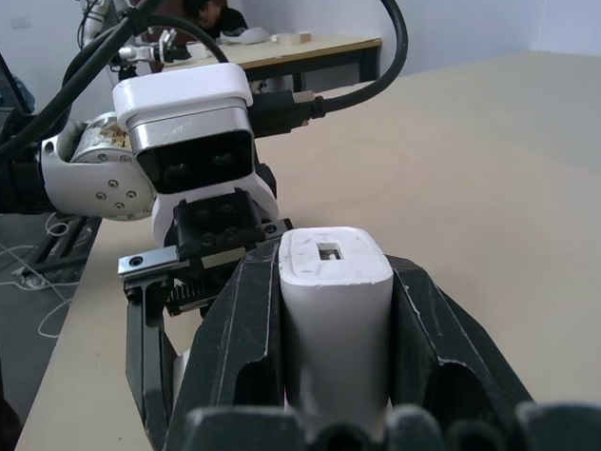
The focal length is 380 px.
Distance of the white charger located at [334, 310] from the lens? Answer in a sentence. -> In this image, the depth of the white charger located at [334, 310] is roughly 6.9 centimetres.
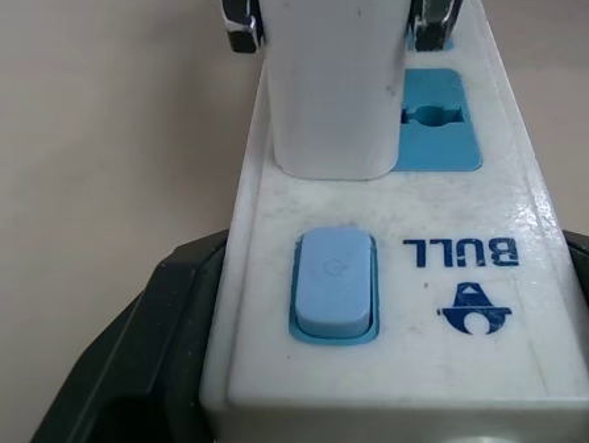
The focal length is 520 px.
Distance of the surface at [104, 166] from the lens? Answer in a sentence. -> In this image, the depth of the surface at [104, 166] is roughly 14.3 centimetres.
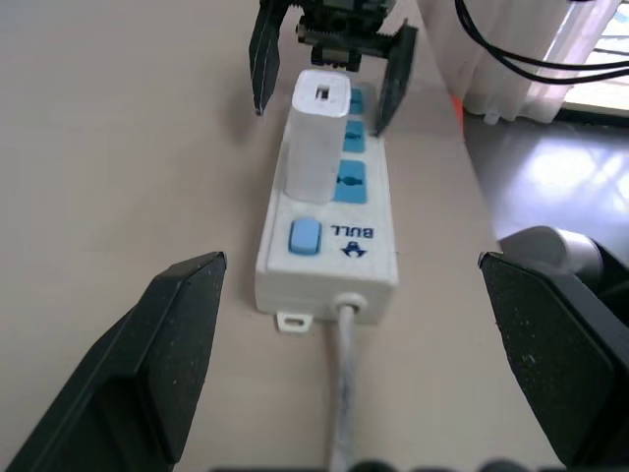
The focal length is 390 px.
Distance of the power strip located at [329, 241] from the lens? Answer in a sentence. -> In this image, the depth of the power strip located at [329, 241] is roughly 16.2 centimetres.
